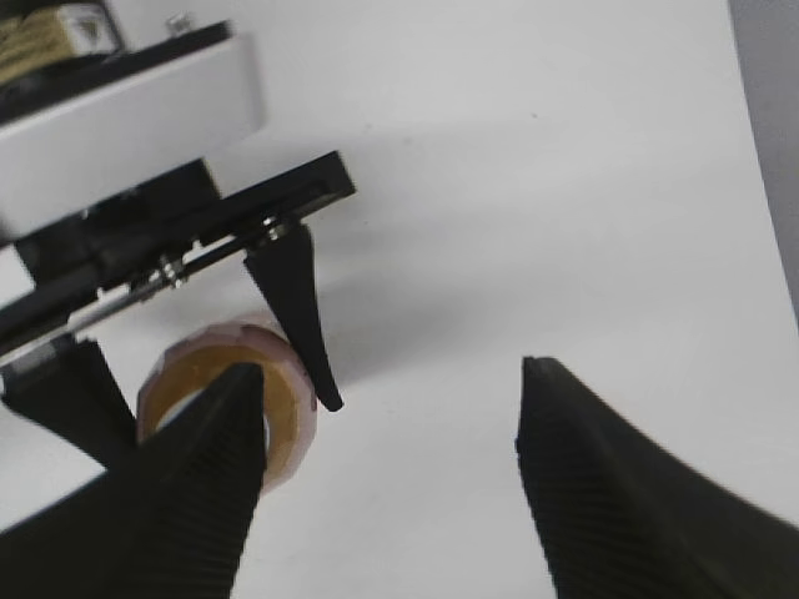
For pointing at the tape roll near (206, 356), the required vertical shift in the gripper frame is down.
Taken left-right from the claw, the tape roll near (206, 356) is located 6 cm to the left.
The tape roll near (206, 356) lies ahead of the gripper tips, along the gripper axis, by 9 cm.
